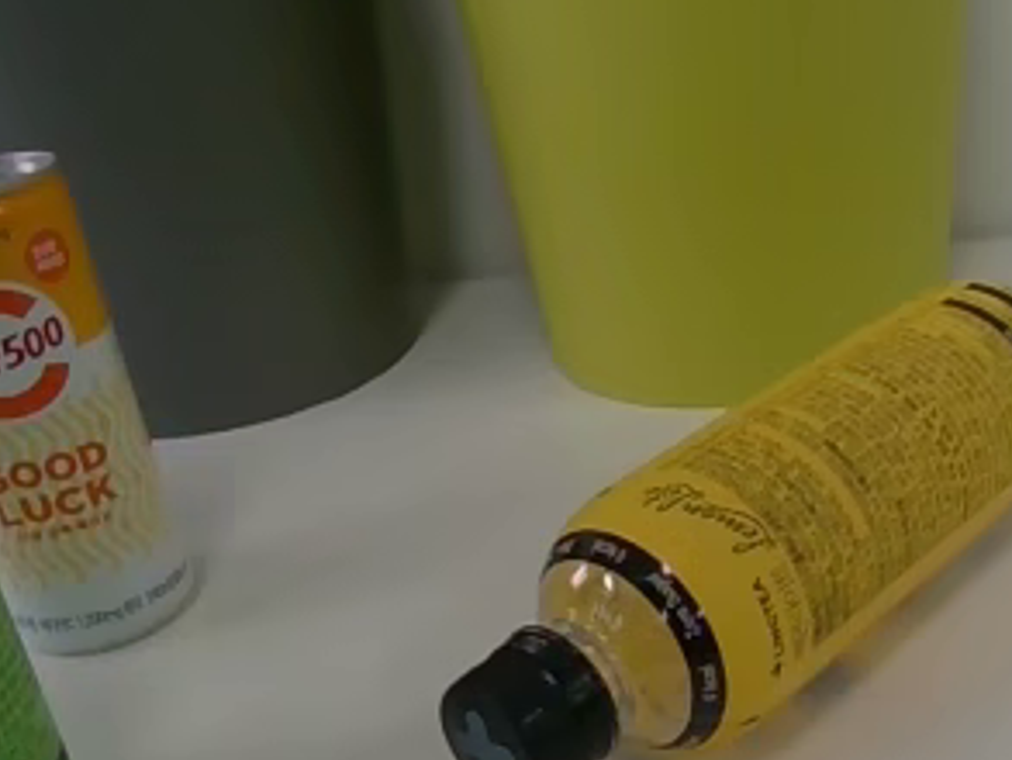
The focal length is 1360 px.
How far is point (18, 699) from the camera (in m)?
0.285
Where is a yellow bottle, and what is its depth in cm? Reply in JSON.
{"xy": [720, 578], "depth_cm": 28.2}
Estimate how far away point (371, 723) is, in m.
0.343
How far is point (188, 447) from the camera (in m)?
0.524
